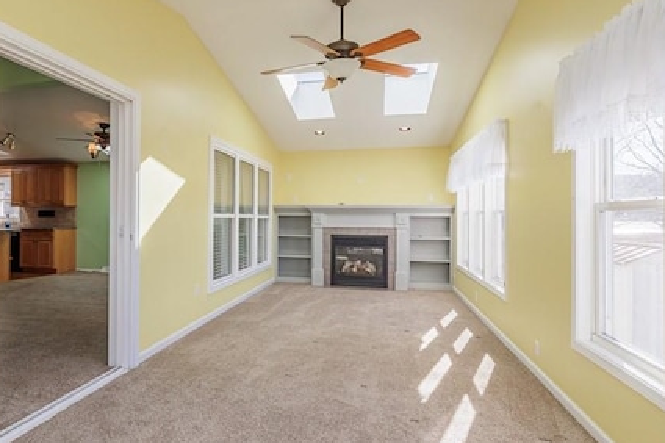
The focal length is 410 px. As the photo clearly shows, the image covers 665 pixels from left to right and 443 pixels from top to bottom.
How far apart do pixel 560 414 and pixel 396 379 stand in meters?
0.99

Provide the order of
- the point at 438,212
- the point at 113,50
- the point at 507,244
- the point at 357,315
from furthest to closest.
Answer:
the point at 438,212, the point at 357,315, the point at 507,244, the point at 113,50

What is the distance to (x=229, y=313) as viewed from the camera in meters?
4.91

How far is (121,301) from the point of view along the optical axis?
2.94 m

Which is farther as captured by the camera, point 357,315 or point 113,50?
point 357,315

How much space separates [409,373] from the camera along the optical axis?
129 inches

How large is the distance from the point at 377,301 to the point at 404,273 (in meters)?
1.24

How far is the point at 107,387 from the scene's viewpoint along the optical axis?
2.62m

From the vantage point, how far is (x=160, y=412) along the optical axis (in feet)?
7.69

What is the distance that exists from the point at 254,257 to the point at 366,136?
9.11ft

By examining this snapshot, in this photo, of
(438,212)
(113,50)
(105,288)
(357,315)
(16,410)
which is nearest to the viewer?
(16,410)

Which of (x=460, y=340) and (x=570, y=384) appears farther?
(x=460, y=340)

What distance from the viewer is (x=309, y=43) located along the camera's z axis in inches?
125

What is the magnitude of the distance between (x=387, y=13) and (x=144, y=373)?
3793 millimetres

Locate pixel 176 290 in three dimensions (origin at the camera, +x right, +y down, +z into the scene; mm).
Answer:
(-1511, 659, 3723)

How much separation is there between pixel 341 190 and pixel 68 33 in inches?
222

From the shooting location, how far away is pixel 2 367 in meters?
2.77

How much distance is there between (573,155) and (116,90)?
305 cm

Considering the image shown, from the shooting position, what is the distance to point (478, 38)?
453 cm

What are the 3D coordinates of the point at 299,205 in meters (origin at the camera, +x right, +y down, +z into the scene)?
(-0.64, -0.28, 7.28)

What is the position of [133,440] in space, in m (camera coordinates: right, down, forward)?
(-1.06, 1.17, 2.03)

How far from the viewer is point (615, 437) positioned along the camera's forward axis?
2.28 m
